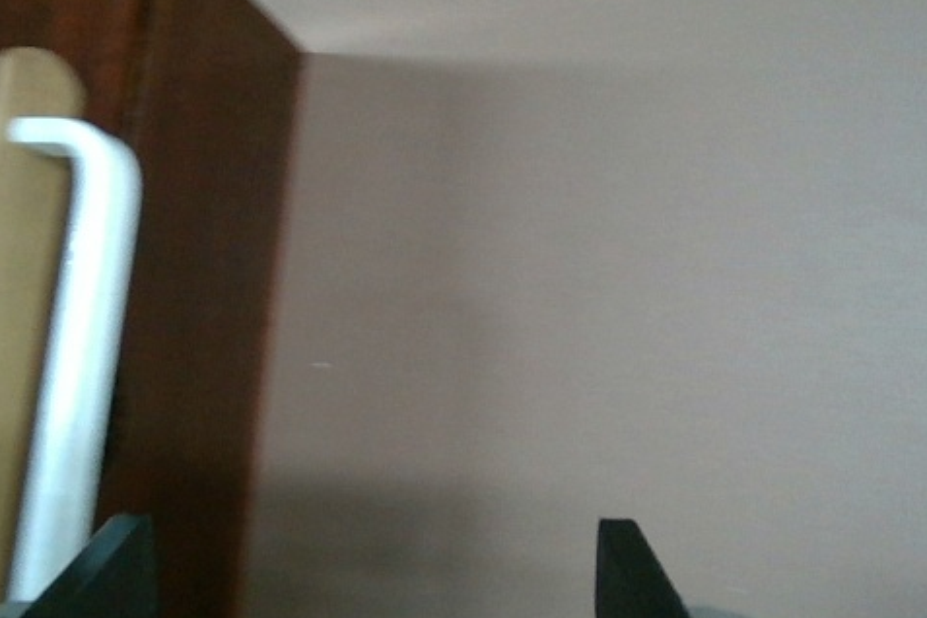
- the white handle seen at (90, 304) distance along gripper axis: 0.023 meters
